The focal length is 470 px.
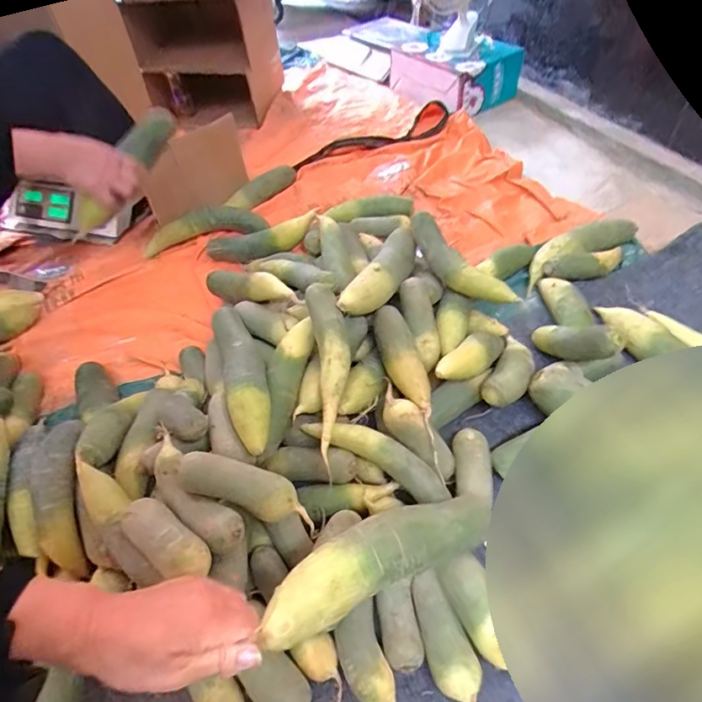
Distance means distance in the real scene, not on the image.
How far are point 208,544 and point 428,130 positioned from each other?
4.273 feet

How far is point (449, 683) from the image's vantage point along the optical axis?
48.1 centimetres

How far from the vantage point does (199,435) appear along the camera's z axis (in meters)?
0.617

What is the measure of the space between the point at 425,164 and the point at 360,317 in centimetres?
72.0

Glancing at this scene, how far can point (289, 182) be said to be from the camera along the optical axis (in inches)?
48.13

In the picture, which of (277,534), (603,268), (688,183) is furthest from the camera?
(688,183)

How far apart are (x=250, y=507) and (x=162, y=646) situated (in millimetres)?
237

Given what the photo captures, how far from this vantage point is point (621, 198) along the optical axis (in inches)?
44.89

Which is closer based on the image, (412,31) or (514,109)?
(514,109)

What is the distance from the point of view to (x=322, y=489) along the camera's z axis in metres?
0.620

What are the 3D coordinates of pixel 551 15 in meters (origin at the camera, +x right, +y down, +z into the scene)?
(0.613, -1.024, 1.434)

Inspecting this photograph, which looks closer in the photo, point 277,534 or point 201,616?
point 201,616

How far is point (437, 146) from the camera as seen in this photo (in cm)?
134.8

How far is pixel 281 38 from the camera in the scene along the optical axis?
1987 millimetres

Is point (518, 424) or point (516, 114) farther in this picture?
point (516, 114)

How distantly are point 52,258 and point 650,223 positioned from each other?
4.477 ft

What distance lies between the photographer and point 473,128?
1.352 metres

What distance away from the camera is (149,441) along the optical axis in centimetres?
63.3

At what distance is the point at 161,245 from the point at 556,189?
3.340 feet

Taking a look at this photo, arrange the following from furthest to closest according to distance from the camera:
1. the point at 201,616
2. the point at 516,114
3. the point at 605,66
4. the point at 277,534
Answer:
the point at 516,114 > the point at 605,66 > the point at 277,534 > the point at 201,616

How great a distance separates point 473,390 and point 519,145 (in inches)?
36.93

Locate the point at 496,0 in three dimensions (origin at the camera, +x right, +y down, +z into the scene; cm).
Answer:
(46.2, -111.5, 149.4)

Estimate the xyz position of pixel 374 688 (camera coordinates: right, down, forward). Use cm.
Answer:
(2.4, 34.9, 48.5)
